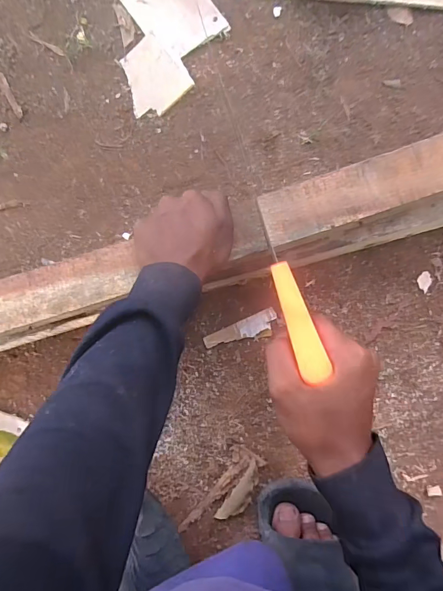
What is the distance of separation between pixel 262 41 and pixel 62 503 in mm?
569

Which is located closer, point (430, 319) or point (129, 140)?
point (430, 319)

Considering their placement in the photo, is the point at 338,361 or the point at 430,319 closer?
the point at 338,361

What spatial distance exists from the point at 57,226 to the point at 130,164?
0.442 feet

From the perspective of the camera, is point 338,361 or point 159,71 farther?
point 159,71

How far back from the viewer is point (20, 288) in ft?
1.422

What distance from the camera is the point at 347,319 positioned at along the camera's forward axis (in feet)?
1.588

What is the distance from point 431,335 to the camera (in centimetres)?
46.9

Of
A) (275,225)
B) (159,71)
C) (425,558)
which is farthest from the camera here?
(159,71)

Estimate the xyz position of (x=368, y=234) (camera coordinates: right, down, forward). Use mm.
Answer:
(167, -69, 444)

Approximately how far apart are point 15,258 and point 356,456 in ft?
1.641

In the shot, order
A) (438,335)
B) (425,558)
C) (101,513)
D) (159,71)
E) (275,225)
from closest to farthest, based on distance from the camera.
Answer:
(101,513) → (425,558) → (275,225) → (438,335) → (159,71)

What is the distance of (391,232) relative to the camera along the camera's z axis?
0.443 meters

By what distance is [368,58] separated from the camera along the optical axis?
1.655 feet

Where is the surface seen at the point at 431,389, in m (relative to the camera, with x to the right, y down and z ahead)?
(0.249, 0.112, 0.463)

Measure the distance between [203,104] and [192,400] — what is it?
1.298ft

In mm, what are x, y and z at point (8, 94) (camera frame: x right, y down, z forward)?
(-309, -291, 566)

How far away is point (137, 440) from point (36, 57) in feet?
1.864

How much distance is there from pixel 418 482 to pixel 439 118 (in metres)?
0.442

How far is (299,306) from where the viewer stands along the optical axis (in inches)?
11.64

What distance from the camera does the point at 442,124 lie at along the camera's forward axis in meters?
0.485

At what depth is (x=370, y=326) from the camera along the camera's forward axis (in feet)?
1.571

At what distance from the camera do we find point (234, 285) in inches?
19.54
